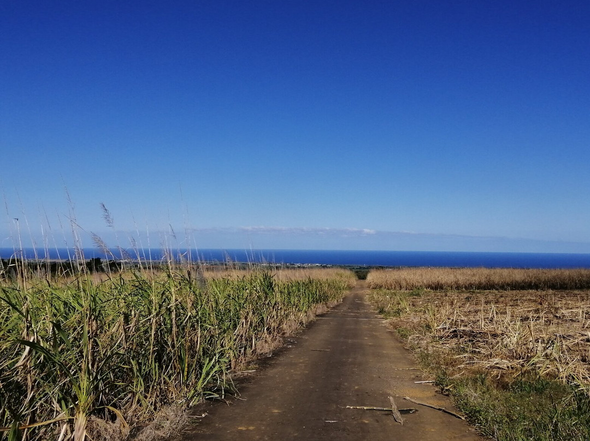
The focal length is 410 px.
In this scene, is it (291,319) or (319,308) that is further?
(319,308)

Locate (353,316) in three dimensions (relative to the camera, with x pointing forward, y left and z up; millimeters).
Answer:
(17203, -2468, -4029)

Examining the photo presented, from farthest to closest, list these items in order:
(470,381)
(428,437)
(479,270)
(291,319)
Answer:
(479,270), (291,319), (470,381), (428,437)

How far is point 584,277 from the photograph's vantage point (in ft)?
121

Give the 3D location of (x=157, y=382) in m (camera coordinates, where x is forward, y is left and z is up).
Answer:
(5.07, 1.70, -2.00)

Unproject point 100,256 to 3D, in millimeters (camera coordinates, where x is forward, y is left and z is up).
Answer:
(5145, 2447, -450)

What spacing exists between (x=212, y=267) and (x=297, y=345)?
9.51ft

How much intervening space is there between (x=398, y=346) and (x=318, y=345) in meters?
2.00

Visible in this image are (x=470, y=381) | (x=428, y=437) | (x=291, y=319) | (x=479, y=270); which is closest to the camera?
(x=428, y=437)

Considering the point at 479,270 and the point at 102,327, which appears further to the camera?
the point at 479,270

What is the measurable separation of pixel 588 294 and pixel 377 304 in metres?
16.4

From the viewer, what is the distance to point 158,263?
6145 mm

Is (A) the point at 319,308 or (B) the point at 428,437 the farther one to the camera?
(A) the point at 319,308

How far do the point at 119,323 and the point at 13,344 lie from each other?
1.00 metres

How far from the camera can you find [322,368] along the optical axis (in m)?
7.73

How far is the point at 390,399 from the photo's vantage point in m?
5.76

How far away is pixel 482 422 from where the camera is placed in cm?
477

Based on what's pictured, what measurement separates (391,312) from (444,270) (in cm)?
2771

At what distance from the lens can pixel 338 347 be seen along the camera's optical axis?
386 inches

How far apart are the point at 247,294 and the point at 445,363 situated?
4.32 meters

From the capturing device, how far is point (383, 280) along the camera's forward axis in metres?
41.5

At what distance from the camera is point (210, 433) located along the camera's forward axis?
465 centimetres

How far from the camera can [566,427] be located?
444cm
